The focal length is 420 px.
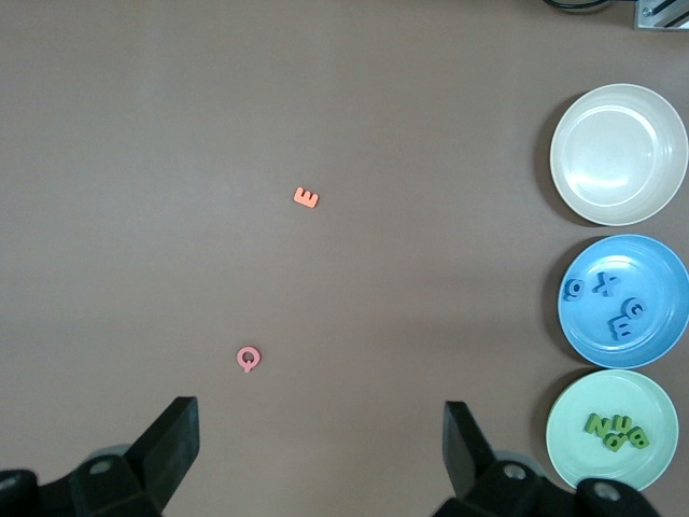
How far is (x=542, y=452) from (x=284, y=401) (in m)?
0.405

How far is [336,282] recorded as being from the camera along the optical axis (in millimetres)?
617

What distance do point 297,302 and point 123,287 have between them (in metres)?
0.258

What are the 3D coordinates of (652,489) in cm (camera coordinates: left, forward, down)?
(-47.6, 64.7, 35.3)

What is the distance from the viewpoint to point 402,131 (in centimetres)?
60.4

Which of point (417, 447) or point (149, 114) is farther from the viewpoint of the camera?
point (417, 447)

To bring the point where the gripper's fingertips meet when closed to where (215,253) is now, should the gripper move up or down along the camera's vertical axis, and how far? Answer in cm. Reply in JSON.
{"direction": "up", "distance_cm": 7.6}

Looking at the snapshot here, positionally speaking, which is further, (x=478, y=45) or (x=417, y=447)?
(x=417, y=447)

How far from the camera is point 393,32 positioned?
594mm

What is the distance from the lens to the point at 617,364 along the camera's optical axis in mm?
612

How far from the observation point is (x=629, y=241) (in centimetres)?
60.1

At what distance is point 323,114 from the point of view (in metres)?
0.600

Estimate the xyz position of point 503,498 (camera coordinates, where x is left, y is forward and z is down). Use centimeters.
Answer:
(-3.5, 9.4, 5.4)

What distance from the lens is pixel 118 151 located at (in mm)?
599

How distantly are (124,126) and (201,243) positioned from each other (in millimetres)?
201

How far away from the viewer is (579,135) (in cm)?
60.2

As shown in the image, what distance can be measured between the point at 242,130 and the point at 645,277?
63.2 centimetres

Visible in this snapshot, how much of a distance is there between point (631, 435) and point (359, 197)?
1.804 feet

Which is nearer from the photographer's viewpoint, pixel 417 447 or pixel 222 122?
pixel 222 122

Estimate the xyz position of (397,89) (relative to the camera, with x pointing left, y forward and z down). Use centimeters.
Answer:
(-7.2, 60.0, -25.0)

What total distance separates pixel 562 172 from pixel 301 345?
45.6 centimetres

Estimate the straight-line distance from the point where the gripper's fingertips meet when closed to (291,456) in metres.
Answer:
0.530

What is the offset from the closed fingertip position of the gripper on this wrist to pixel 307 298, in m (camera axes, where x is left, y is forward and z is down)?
(0.050, 0.454, -0.009)

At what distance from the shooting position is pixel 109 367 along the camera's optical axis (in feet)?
2.036

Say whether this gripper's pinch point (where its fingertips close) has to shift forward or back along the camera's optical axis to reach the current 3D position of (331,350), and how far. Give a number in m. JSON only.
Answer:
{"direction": "forward", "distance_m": 0.460}
